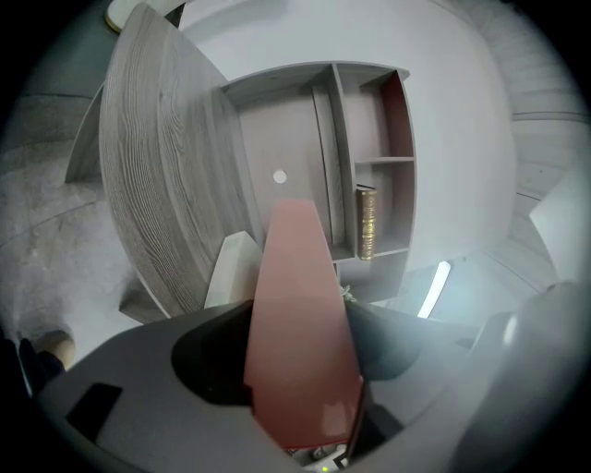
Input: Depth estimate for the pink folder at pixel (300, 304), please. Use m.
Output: About 0.100 m
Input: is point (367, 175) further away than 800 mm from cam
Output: Nope
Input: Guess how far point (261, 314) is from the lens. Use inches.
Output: About 3.7 in
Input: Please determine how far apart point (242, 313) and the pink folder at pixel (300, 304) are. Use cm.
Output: About 4.4 cm
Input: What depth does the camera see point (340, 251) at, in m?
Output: About 0.495 m
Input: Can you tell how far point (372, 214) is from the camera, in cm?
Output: About 35.1 cm
